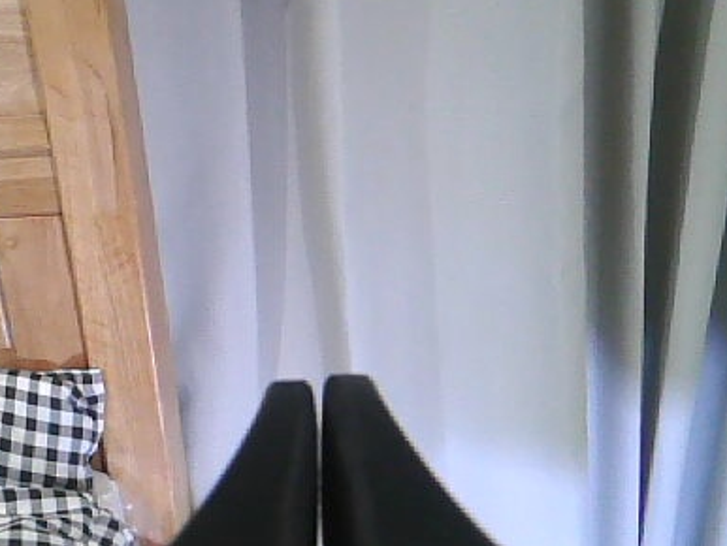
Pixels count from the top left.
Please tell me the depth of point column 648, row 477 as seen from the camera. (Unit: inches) That's 43.7 in.
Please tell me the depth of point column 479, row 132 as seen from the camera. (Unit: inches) That's 33.1 in.
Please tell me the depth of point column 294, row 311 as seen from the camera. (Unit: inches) That's 35.3 in.
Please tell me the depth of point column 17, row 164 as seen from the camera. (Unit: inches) That's 28.9 in.
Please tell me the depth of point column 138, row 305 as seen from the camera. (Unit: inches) That's 30.7 in.
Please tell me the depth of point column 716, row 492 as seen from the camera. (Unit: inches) That's 44.8 in.
